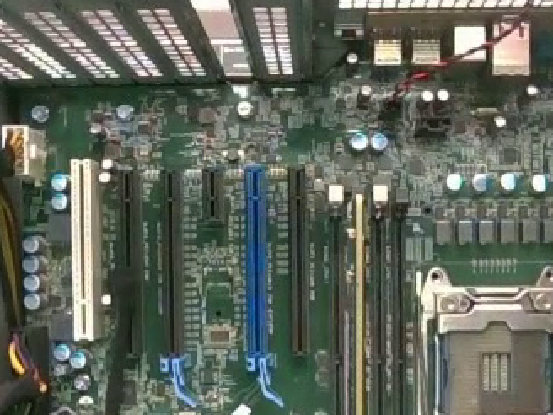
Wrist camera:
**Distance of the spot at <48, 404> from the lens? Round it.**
33 centimetres

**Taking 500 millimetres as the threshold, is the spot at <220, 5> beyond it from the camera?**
no

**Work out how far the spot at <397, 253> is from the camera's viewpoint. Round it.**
32 centimetres

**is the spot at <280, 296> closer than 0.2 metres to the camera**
no

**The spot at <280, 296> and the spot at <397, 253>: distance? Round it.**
6 centimetres

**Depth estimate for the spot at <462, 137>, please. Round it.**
33 centimetres

